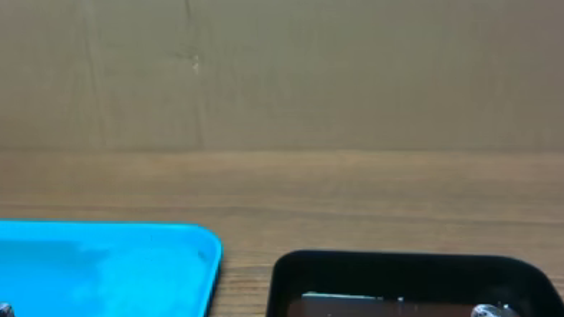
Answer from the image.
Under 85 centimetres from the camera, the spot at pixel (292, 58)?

Yes.

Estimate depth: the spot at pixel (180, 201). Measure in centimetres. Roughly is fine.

About 52 centimetres.

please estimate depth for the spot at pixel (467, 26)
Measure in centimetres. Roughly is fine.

About 57 centimetres.

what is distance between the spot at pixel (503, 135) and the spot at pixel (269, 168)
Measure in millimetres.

About 298 millimetres.

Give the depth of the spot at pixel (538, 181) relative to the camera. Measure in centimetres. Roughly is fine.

About 54 centimetres.

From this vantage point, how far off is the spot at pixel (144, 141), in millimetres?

About 664 millimetres.

